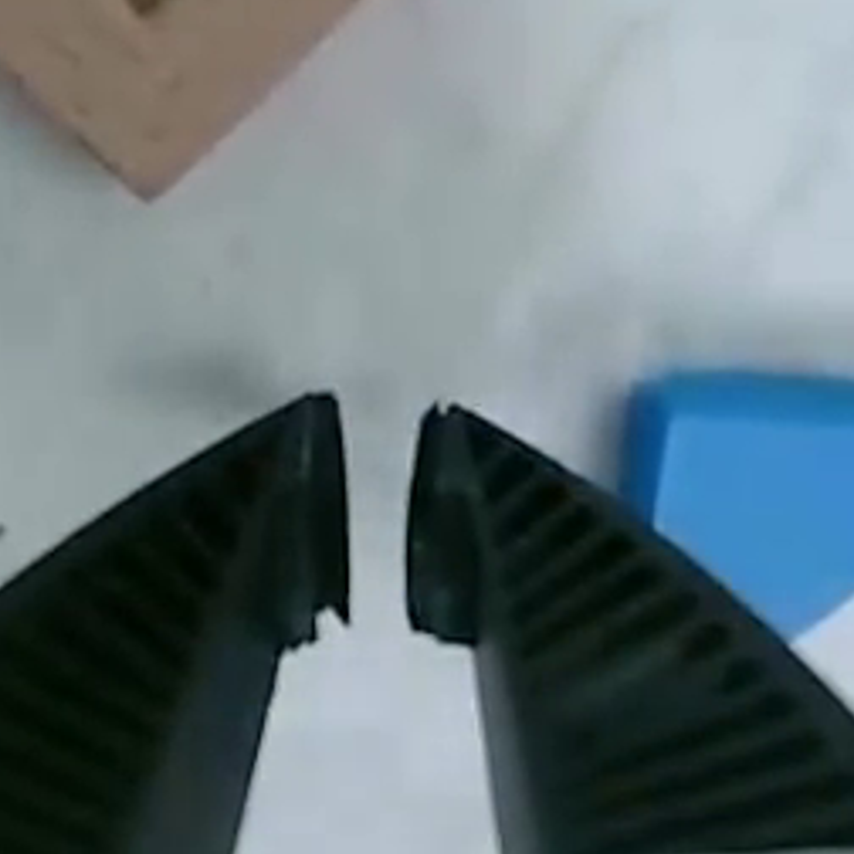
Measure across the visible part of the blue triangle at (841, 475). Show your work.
Real size ≈ 1.9 cm
Edge pixels: (832, 611), (848, 378)
Apparent size = sqrt((848 - 832)^2 + (611 - 378)^2) = 234 px
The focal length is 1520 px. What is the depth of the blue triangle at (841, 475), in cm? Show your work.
Depth = focal length * real size / apparent size = 1520 * 1.9 / 234 = 12.3 cm
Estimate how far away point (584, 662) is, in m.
0.10
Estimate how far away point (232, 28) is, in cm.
11.3
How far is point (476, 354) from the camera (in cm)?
12.5
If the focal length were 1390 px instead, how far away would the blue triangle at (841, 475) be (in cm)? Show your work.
Depth = focal length * real size / apparent size = 1390 * 1.9 / 234 = 11.3 cm
